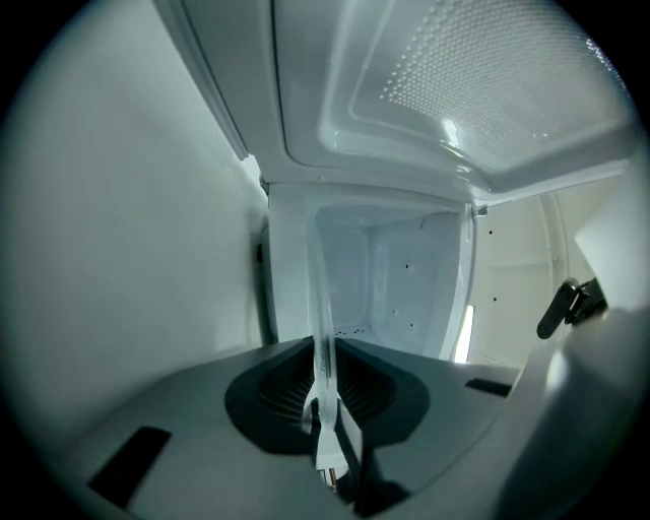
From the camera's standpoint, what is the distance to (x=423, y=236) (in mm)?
205

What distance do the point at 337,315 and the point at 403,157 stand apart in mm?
396

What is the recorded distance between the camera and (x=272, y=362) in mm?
67

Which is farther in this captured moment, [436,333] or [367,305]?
[367,305]

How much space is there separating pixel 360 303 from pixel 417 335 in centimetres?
19.9

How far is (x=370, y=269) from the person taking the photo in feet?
1.300

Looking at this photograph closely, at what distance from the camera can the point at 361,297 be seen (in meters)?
0.410

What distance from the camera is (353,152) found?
0.069 meters

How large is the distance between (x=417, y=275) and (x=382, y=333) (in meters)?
0.180

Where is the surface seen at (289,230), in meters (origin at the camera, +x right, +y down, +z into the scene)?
(-0.027, -0.022, 0.110)

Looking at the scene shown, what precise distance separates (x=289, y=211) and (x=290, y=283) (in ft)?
0.178

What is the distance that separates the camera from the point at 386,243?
0.325 meters

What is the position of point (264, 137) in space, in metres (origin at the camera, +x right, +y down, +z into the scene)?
(-0.028, -0.055, 0.055)

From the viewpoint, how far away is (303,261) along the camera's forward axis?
0.372ft

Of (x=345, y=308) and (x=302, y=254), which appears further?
(x=345, y=308)

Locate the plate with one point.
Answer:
[320, 305]

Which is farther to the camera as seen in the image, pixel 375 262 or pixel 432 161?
pixel 375 262

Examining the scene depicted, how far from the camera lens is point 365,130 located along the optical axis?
0.059 metres
